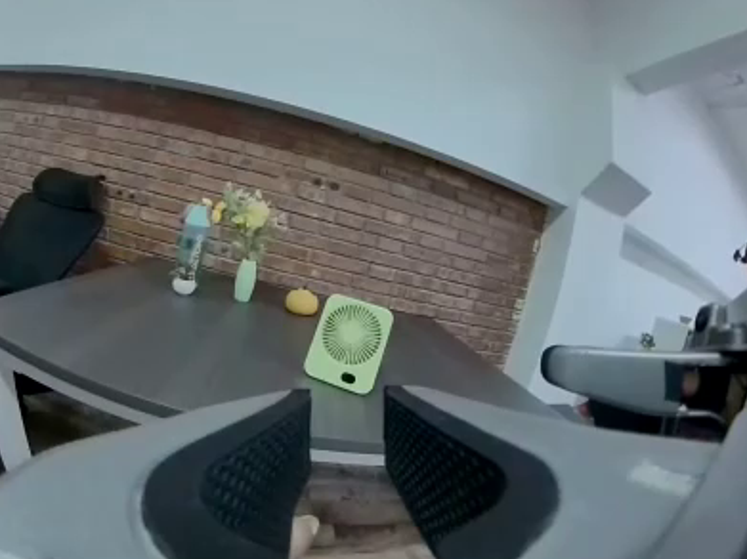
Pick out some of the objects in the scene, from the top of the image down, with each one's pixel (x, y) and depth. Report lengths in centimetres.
1. white flower bouquet: [253, 218]; 83.6 cm
2. blue plastic bottle: [197, 226]; 79.7 cm
3. light green vase: [245, 279]; 83.4 cm
4. yellow pumpkin: [302, 302]; 86.6 cm
5. green square fan: [350, 340]; 53.4 cm

